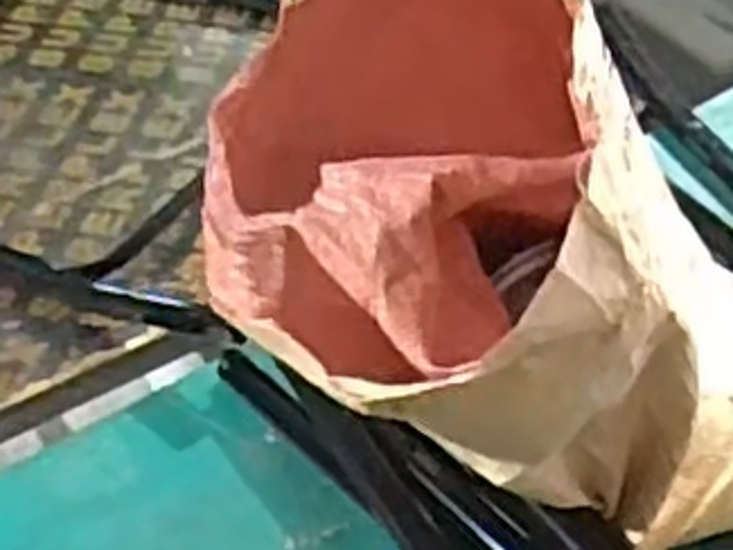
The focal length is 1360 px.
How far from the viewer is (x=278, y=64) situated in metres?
0.729

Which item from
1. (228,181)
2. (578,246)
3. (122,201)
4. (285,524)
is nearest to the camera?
(578,246)

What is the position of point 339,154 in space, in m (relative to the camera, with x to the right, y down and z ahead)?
(-0.013, -0.065, 0.757)

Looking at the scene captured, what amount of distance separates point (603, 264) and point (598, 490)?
0.213 metres

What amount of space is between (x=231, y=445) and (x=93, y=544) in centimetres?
10.6

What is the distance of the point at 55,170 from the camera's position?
1129 mm

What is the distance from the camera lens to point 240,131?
2.375 feet

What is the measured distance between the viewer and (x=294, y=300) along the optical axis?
0.712 m

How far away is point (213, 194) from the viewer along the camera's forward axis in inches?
27.60

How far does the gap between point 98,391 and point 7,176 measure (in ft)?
0.821

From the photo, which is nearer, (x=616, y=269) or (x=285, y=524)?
(x=616, y=269)

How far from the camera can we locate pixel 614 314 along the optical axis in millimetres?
578

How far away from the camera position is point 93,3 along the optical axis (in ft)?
4.337

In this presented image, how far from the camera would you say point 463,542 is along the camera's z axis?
2.594 ft

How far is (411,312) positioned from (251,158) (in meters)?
0.115

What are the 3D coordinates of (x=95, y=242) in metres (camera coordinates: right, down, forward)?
(-0.199, -0.023, 1.055)

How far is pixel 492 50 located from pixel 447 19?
0.107 ft

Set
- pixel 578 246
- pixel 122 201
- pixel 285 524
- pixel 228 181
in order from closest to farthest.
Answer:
1. pixel 578 246
2. pixel 228 181
3. pixel 285 524
4. pixel 122 201

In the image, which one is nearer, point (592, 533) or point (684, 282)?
point (592, 533)

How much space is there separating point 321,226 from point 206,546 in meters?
0.244

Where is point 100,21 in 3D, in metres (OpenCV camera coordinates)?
(-0.236, -0.227, 1.296)

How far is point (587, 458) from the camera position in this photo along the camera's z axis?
722mm

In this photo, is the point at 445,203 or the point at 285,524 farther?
the point at 285,524
